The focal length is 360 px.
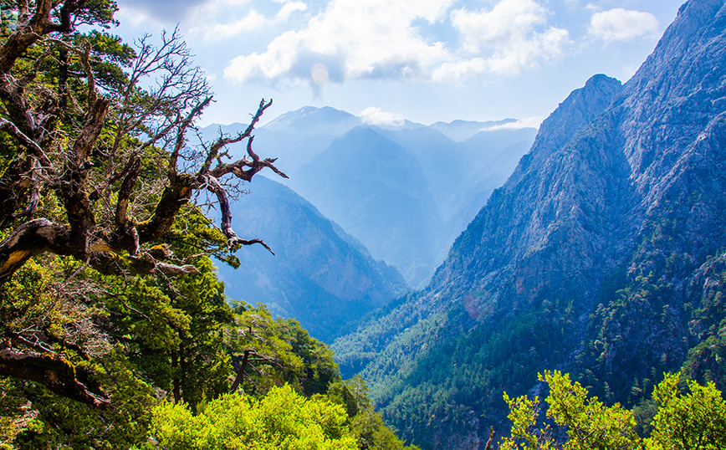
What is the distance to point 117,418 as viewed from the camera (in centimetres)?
1323

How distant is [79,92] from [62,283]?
14.2 meters

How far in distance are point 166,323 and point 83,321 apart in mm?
7292

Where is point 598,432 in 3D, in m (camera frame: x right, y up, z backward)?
(11.00, -9.71, -17.02)

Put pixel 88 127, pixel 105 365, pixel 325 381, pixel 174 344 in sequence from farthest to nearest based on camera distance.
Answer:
pixel 325 381 > pixel 174 344 > pixel 105 365 > pixel 88 127

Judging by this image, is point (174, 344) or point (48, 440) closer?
point (48, 440)

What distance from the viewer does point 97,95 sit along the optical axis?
7570 millimetres

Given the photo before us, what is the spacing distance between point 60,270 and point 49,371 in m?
4.16

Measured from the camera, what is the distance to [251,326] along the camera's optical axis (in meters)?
31.3

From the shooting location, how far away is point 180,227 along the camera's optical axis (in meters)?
17.4

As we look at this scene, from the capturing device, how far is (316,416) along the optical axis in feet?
66.0

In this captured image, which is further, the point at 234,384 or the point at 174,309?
the point at 234,384

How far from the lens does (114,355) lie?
1437 cm

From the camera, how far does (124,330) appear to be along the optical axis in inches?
717

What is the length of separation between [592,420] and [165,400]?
66.5 feet

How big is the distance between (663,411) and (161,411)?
2426 cm

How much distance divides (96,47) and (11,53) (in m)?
17.4

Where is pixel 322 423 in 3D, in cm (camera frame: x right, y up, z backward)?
(-230, -1126, -2064)

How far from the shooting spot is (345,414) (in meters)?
31.3

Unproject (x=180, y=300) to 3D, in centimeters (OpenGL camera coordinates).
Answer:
(-1034, -428, -2061)

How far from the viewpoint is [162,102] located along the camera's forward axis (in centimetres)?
830

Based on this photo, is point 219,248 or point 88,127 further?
point 219,248

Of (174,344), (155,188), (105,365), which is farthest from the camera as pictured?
(174,344)
